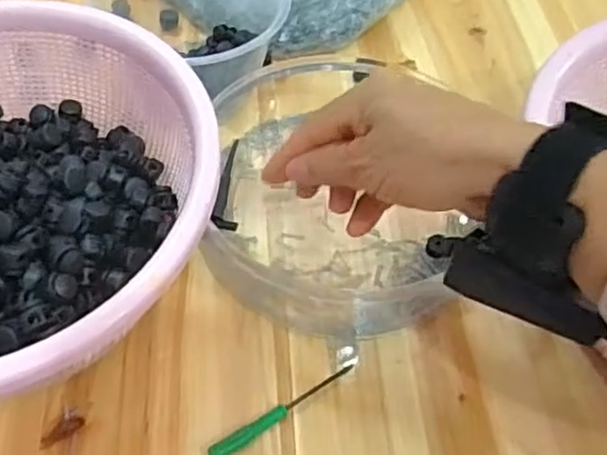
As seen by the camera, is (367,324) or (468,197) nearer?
(468,197)

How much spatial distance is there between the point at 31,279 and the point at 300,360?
164 millimetres

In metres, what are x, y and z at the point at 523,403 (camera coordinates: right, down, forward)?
(0.122, 0.099, 0.418)

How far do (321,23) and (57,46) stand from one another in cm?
22.6

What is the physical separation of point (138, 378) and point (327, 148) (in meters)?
0.17

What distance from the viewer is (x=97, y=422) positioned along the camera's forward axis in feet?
1.27

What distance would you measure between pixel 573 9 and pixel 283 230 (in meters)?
0.36

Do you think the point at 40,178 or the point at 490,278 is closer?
the point at 490,278

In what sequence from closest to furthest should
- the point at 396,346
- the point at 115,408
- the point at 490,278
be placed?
1. the point at 490,278
2. the point at 115,408
3. the point at 396,346

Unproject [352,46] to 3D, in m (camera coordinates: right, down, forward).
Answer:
(0.041, -0.154, 0.597)

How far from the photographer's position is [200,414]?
1.302ft

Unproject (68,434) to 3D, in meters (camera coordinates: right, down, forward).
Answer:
(-0.132, 0.116, 0.383)

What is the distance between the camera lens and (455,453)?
1.302 ft

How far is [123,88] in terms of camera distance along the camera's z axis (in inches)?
21.07

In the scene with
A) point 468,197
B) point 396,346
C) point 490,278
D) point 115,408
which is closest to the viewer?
point 468,197

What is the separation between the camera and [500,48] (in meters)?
0.61

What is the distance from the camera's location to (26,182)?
40.6cm

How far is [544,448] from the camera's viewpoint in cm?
40.3

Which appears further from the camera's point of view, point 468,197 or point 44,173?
point 44,173

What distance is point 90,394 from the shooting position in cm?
39.7

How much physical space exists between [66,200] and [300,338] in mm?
167

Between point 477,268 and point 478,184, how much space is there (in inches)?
2.33

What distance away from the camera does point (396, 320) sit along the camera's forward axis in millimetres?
436
